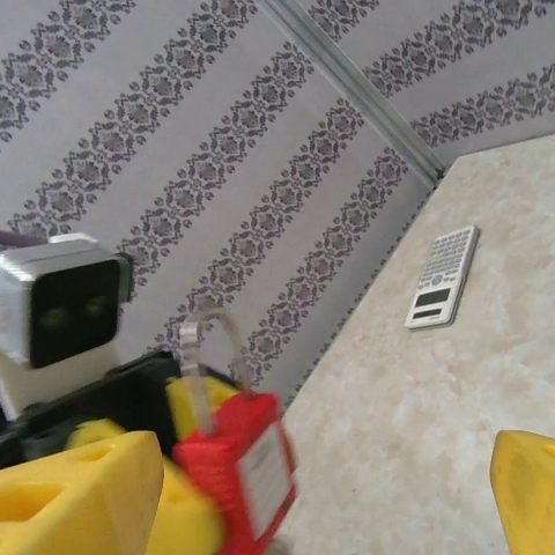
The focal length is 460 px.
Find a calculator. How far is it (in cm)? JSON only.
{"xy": [435, 301], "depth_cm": 62.3}
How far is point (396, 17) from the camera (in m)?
0.681
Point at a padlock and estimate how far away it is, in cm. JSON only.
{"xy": [237, 459], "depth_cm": 14.5}
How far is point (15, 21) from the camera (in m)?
0.635
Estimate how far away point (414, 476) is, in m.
0.485
